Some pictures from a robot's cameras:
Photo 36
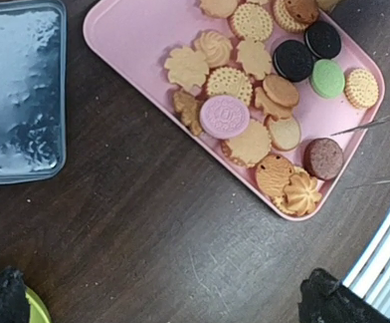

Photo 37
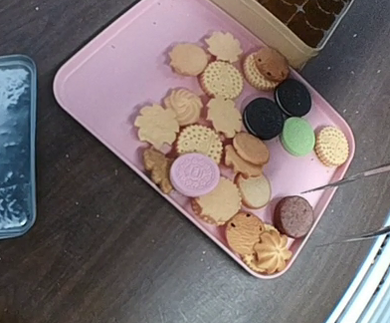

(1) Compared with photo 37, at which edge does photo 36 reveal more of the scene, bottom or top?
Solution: Bottom.
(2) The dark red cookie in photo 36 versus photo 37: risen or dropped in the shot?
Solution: Risen.
